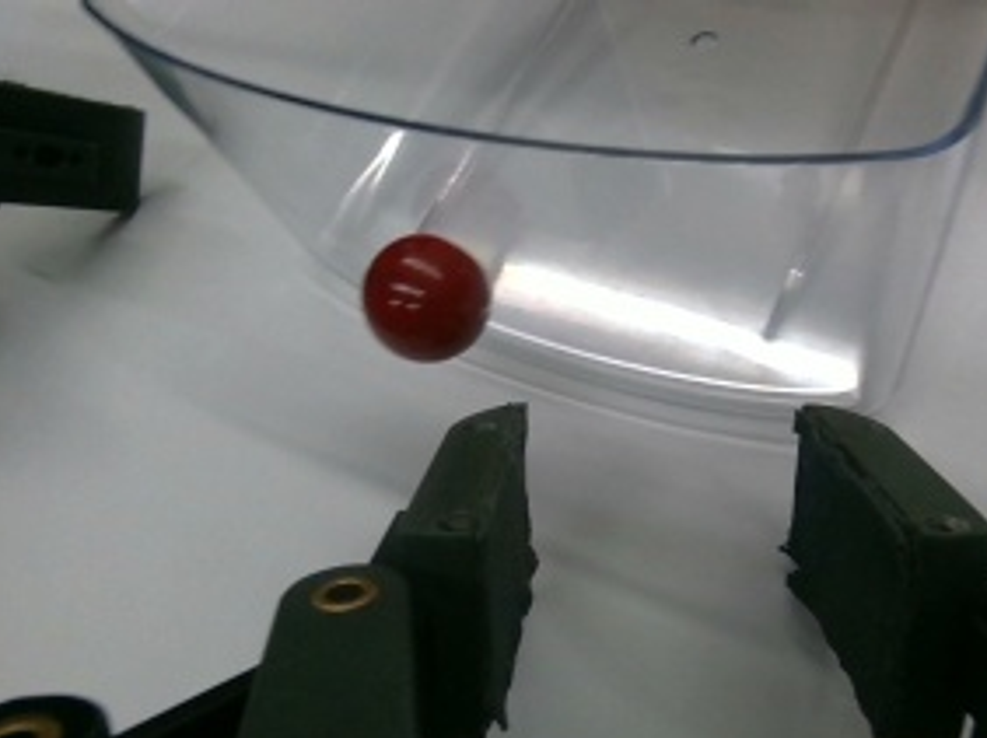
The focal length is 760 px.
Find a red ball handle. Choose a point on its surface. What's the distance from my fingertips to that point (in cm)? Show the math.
Where the fingertips would meet: at (661, 463), depth: about 11.2 cm
Red ball handle: at (428, 299), depth: about 9.5 cm
Forward = object depth - fingertip depth = 9.5 - 11.2 = -1.7 cm
Right of the fingertips: about -3.0 cm
Down from the fingertips: about -2.2 cm
Total distance = sqrt(forward^2 + right^2 + down^2) = sqrt((-1.7)^2 + (-3.0)^2 + (-2.2)^2) = 4.1 cm
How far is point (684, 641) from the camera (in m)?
0.109
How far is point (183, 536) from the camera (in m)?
0.133
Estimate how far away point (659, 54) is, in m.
0.188
